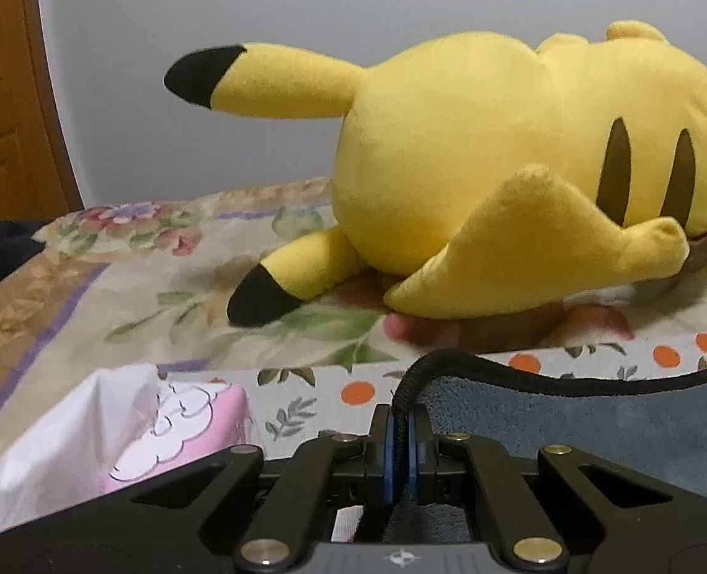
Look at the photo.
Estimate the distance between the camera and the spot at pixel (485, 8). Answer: 114.0 cm.
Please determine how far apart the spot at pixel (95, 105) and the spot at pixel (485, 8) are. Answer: 131.1 cm
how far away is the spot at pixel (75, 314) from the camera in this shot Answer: Roughly 42.9 cm from the viewpoint.
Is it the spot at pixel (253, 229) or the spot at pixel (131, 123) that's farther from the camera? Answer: The spot at pixel (131, 123) lies farther out.
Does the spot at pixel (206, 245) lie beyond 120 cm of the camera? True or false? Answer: False
